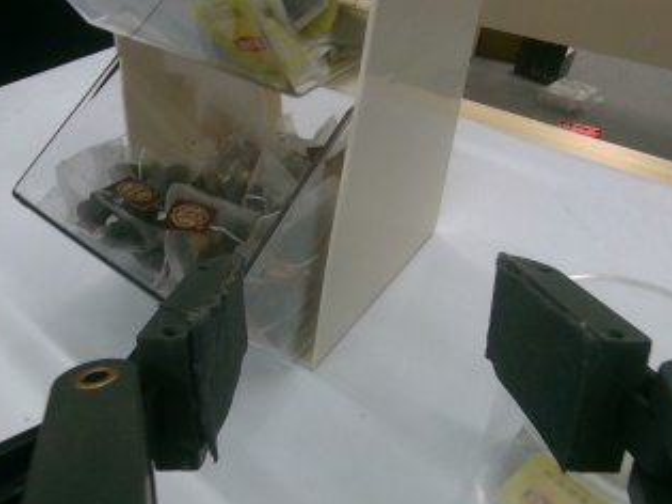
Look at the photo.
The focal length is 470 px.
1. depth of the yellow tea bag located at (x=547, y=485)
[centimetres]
16.1 centimetres
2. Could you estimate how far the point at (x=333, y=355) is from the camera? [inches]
9.1 inches
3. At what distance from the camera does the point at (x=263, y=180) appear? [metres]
0.224 metres
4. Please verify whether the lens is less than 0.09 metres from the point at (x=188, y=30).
Nope
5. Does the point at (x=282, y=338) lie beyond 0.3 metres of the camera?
Nope
